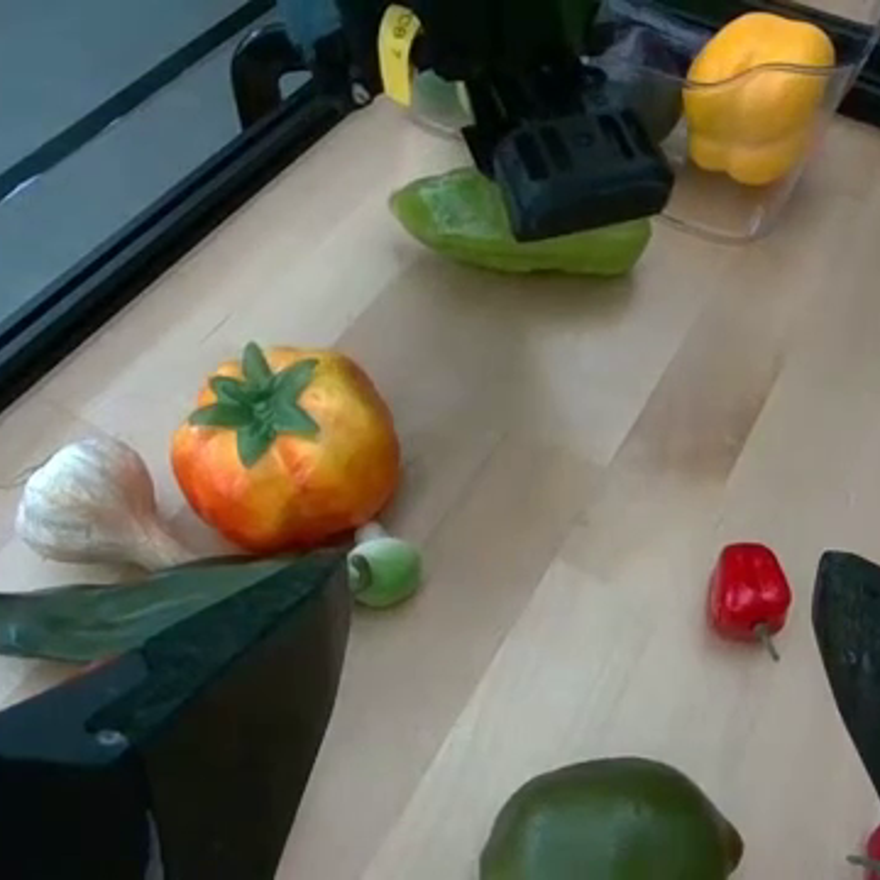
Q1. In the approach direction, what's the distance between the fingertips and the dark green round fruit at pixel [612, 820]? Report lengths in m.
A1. The forward offset of the dark green round fruit at pixel [612, 820] from the gripper's fingertips along the gripper's axis is 0.078 m.

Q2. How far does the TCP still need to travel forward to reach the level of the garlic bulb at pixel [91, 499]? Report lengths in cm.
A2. Depth-wise, along the approach, the garlic bulb at pixel [91, 499] lies in front of the fingers by 16.0 cm.

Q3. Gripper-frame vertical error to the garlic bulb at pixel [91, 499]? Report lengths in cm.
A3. The up/down move of the end effector in its own frame that lines it up with the garlic bulb at pixel [91, 499] is 5.7 cm down.

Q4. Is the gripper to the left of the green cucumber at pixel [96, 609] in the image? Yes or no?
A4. no

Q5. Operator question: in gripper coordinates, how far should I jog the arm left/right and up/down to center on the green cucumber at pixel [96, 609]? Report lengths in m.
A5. The in-plane displacement from the gripper axis to the green cucumber at pixel [96, 609] amounts to 0.153 m left and 0.087 m down.

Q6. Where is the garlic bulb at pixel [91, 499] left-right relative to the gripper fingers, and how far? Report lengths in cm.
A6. To be in line with the garlic bulb at pixel [91, 499], the fingertips should slide 16.2 cm left.

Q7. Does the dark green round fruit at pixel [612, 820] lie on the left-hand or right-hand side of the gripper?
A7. Aligning the TCP with the dark green round fruit at pixel [612, 820] requires a shift to the right.

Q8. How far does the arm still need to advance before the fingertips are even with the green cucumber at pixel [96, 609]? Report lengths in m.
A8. To be level with the green cucumber at pixel [96, 609], the gripper must still advance 0.135 m.

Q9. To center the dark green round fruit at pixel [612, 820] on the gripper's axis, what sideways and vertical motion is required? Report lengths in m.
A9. The in-plane displacement from the gripper axis to the dark green round fruit at pixel [612, 820] amounts to 0.016 m right and 0.121 m down.

